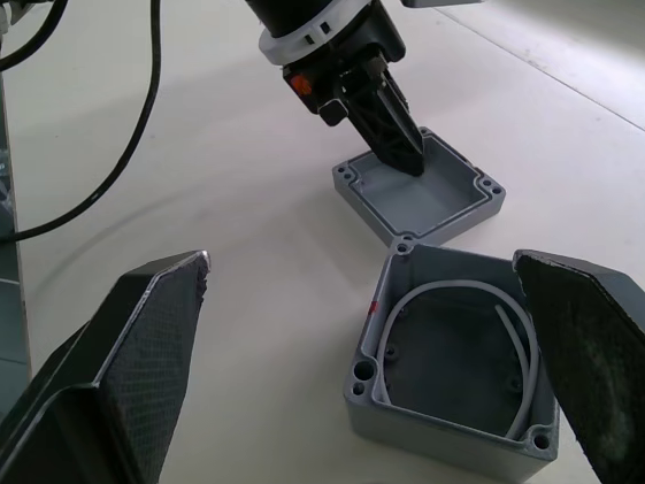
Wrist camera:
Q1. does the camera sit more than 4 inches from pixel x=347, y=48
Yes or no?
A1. Yes

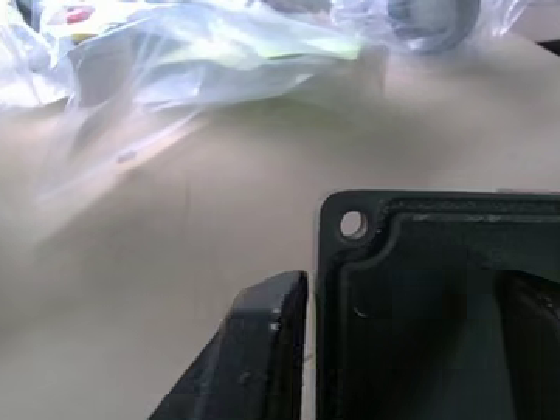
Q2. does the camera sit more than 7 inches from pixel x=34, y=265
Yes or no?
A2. Yes

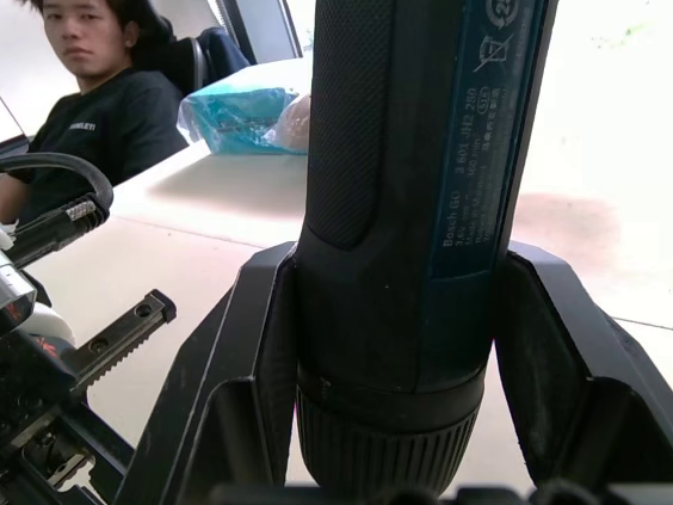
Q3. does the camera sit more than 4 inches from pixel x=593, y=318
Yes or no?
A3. No

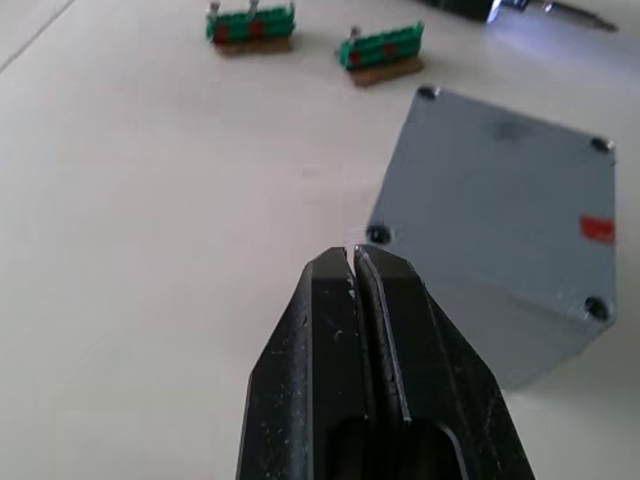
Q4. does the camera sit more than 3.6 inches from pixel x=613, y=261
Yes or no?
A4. Yes

